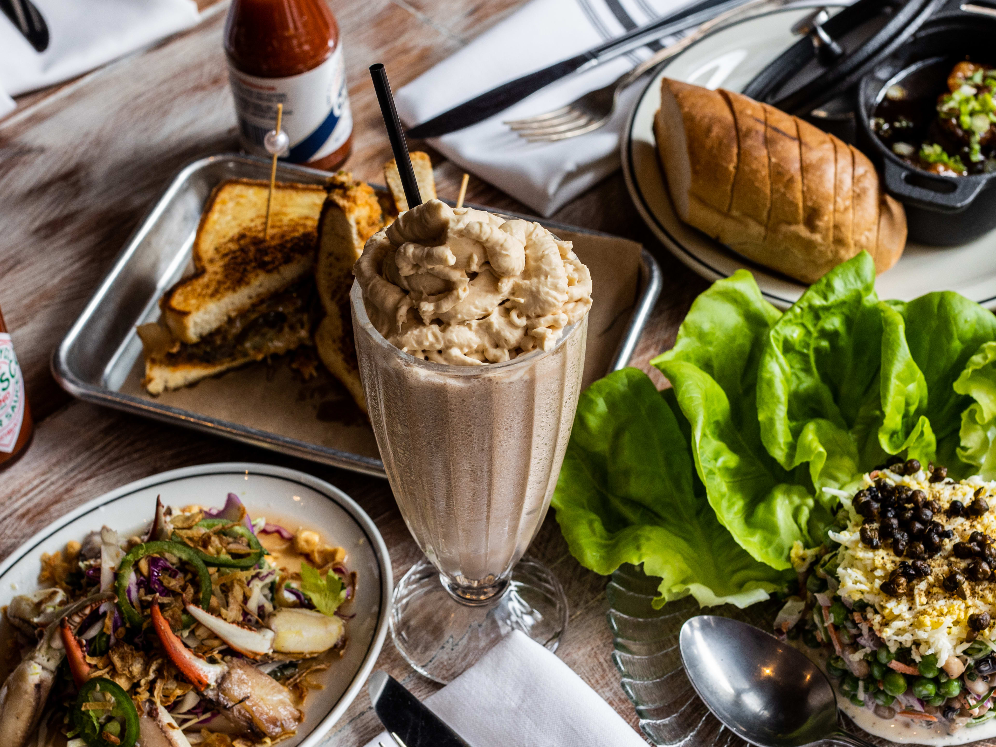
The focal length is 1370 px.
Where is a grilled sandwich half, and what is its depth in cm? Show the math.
Location: (238, 285)
Edges: (158, 392), (306, 185)
Size in pixels = sqrt((306 - 158)**2 + (392 - 185)**2) = 254 px
Real size ~ 14.4 cm
Distance = focal length * real size / size in pixels = 1370 * 14.4 / 254 = 77.7 cm
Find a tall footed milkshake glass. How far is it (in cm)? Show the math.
Location: (470, 489)
Edges: (467, 367), (473, 662)
Size in pixels = sqrt((473 - 467)**2 + (662 - 367)**2) = 295 px
Real size ~ 12.5 cm
Distance = focal length * real size / size in pixels = 1370 * 12.5 / 295 = 58.1 cm
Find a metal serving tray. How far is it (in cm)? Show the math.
Location: (276, 382)
Edges: (57, 348), (644, 318)
Size in pixels = sqrt((644 - 57)**2 + (348 - 318)**2) = 588 px
Real size ~ 32.2 cm
Distance = focal length * real size / size in pixels = 1370 * 32.2 / 588 = 75.0 cm
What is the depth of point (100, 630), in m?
0.61
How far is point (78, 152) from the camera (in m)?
0.86
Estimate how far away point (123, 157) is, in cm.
85.8
